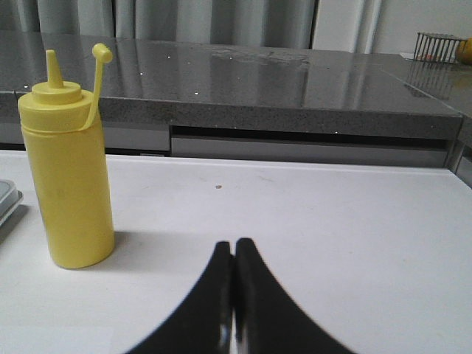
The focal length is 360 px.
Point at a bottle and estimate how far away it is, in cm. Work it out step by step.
Pixel: (70, 178)
Opposite edges: (65, 80), (67, 268)
Size in pixels = sqrt((67 - 65)^2 + (268 - 80)^2) = 188 px
Real size: about 17.8 cm
Depth = focal length * real size / size in pixels = 360 * 17.8 / 188 = 34.1 cm
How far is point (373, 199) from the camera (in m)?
0.511
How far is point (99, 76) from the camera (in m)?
0.281
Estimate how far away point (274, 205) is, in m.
0.483
